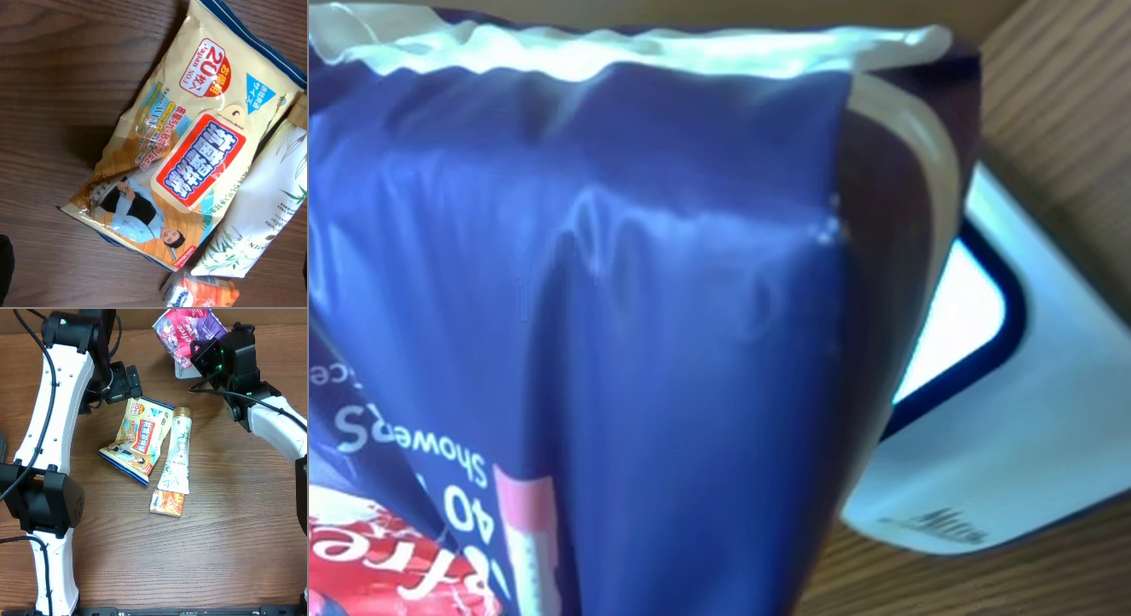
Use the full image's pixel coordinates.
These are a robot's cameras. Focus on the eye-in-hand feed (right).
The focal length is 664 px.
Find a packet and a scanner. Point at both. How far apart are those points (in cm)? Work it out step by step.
Packet: at (559, 325), depth ~ 6.1 cm
Scanner: at (1048, 384), depth ~ 14.9 cm
Gap in the image plane ~ 10.1 cm
Depth gap = 14.9 - 6.1 = 8.8 cm
Total distance = sqrt(gap in the image plane**2 + depth gap**2) = sqrt(10.1**2 + 8.8**2) = 13.4 cm
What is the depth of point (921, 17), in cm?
23.9
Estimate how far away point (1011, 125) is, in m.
0.229
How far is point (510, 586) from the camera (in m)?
0.073
